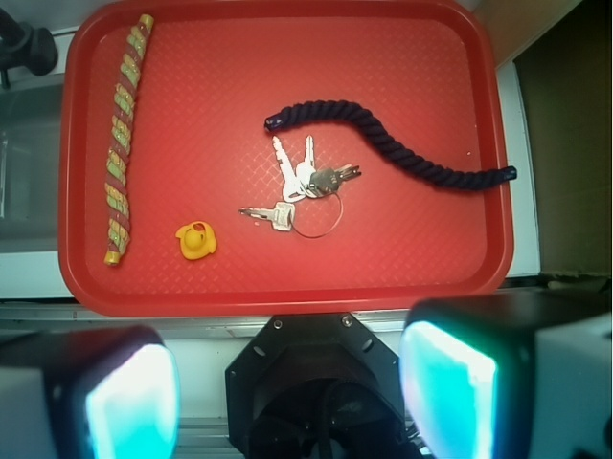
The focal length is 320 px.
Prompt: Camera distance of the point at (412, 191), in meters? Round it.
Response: 0.29 meters

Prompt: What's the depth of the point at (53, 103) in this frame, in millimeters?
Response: 294 millimeters

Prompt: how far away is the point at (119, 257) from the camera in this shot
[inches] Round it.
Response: 11 inches

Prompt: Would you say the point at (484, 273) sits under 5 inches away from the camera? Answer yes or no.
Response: no

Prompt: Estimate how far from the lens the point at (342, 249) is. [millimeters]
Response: 286 millimeters

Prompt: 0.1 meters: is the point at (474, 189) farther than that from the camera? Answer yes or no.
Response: yes

